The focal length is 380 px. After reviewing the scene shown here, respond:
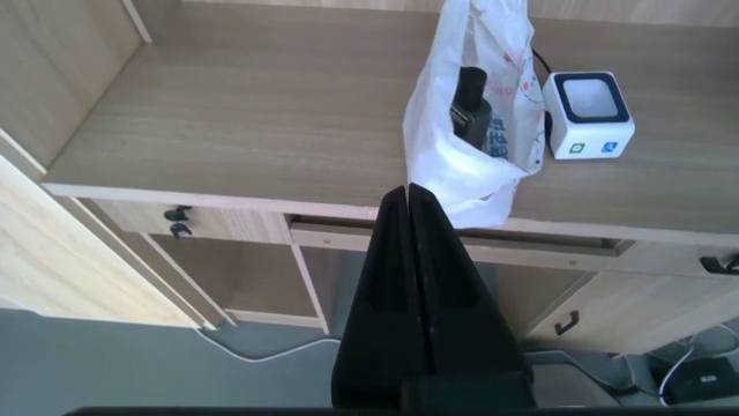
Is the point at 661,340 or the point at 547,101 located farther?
the point at 661,340

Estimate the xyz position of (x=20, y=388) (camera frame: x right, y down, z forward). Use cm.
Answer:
(-97.6, 49.0, 105.2)

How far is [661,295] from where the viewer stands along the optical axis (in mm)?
675

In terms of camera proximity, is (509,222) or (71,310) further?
(71,310)

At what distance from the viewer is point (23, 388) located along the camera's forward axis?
1052 mm

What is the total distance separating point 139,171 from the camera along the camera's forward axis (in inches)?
20.41

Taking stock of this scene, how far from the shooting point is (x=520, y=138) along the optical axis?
501mm

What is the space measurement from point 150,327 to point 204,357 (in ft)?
0.685

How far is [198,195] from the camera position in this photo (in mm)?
500

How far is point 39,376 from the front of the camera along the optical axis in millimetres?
1070

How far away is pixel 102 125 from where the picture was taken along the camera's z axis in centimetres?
56.8

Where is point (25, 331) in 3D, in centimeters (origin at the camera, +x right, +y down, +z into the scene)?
(-104.7, 35.8, 114.3)

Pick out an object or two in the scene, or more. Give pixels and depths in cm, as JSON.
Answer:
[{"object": "pale wooden counter", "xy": [231, 104], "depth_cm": 59.4}]

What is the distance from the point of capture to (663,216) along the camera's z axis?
1.574 ft

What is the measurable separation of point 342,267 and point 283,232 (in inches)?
26.40

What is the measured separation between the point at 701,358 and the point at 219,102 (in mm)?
1387

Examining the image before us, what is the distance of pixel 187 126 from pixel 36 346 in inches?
41.28

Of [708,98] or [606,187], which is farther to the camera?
[708,98]
